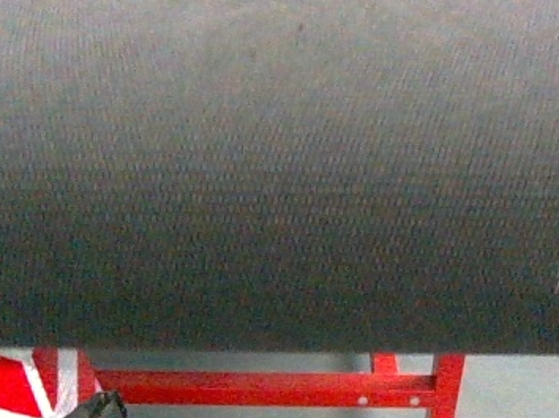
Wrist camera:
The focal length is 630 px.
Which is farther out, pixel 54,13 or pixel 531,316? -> Pixel 54,13
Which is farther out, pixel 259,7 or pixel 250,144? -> Pixel 259,7
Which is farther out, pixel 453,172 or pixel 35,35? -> Pixel 35,35
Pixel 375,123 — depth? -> Around 158mm
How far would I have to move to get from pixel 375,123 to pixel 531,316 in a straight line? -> Around 63mm
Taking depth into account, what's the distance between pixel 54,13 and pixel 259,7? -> Around 71mm
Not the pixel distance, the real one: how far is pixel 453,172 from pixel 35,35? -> Around 135mm
